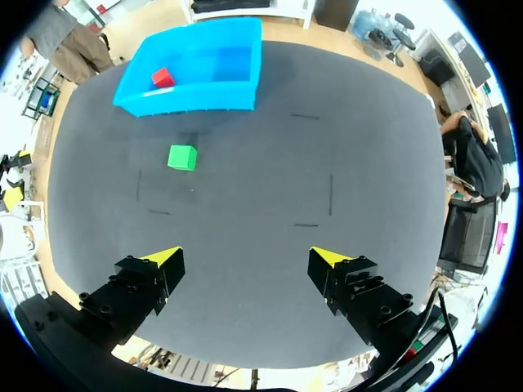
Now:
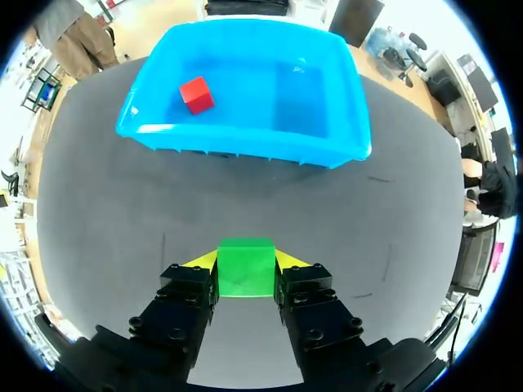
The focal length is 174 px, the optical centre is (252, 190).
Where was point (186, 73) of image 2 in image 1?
[160, 66]
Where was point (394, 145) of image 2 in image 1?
[325, 91]
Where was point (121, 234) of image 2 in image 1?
[113, 178]
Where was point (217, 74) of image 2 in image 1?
[179, 64]
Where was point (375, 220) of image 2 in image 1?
[303, 149]
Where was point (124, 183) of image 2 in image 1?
[118, 142]
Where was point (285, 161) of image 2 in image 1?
[219, 110]
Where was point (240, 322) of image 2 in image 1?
[189, 239]
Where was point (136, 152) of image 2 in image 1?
[127, 121]
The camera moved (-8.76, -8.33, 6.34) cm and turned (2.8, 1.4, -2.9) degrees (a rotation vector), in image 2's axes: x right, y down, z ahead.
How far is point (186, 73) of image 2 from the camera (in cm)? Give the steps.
Same point in image 1: (160, 66)
Lens distortion: too large to triangulate
Estimated depth ≈ 19.4 cm
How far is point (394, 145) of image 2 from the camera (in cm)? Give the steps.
Same point in image 1: (325, 91)
Lens distortion: too large to triangulate
Estimated depth ≈ 18.9 cm
